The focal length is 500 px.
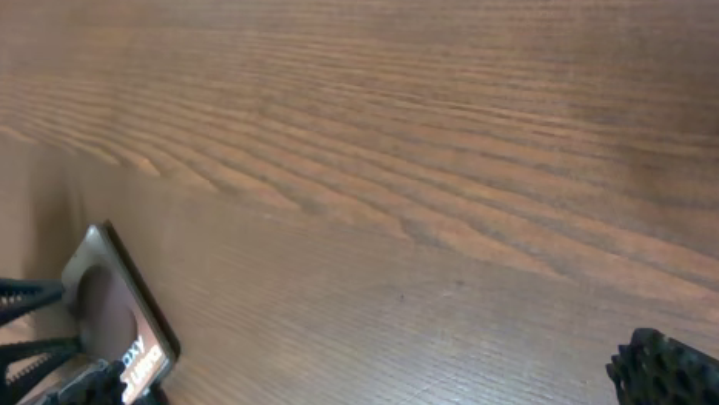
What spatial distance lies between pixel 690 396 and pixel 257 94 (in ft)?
1.240

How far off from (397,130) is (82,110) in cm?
37.3

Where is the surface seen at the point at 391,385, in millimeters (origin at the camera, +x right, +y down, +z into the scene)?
(19, 111, 300)

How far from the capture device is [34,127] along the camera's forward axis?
22.10 inches

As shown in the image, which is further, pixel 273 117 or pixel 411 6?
pixel 273 117

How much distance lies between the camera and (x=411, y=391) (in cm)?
29.3

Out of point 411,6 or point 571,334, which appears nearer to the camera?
point 571,334

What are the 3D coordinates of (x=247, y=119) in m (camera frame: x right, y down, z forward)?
(-0.092, -0.068, 0.407)

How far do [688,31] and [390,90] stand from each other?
0.175 metres

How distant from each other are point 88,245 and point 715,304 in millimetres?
468

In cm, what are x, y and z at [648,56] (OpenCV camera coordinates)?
(15.9, -8.0, 27.5)

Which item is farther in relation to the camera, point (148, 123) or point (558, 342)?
point (148, 123)

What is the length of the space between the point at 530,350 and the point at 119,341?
32.4cm

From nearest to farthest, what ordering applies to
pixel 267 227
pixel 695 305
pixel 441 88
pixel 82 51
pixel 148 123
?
pixel 695 305, pixel 441 88, pixel 267 227, pixel 148 123, pixel 82 51

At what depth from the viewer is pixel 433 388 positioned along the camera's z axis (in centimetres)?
28.8

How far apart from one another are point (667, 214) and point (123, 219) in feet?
1.379

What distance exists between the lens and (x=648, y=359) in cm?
8.4

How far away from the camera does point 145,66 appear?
48.8 cm

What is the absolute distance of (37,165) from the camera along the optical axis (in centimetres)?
54.0

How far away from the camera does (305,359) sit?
0.331 m

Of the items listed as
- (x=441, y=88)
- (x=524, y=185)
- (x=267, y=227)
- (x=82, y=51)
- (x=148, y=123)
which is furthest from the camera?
(x=82, y=51)

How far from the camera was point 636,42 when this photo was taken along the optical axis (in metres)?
0.280

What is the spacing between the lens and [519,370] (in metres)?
0.269
